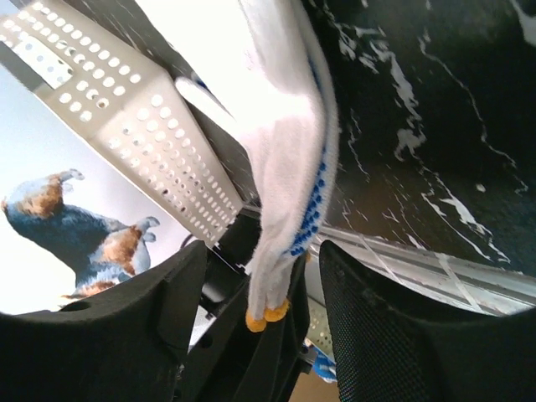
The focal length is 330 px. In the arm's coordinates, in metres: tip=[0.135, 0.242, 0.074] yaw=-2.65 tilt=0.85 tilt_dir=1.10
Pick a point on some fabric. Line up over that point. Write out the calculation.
Fabric: at (237, 37)
Spot straight below the gripper: (279, 230)
Error right in the picture ≈ -0.064 m
Error up in the picture ≈ 0.038 m
Picture right, in the arm's axes = (cos(yaw), sin(yaw)) = (cos(-2.65), sin(-2.65)) = (-0.882, -0.472)
Picture up, in the arm's axes = (-sin(yaw), cos(yaw)) = (0.472, -0.882)
Move = error right × picture right + error up × picture up = -0.064 × (-0.882, -0.472) + 0.038 × (0.472, -0.882) = (0.074, -0.003) m
Goal = tip + move = (0.135, 0.242) + (0.074, -0.003) = (0.209, 0.239) m
Distance to move = √(0.074² + (-0.003)²) = 0.074 m
Lined up before moving (within 0.02 m)? 0.074 ≥ 0.02, so no
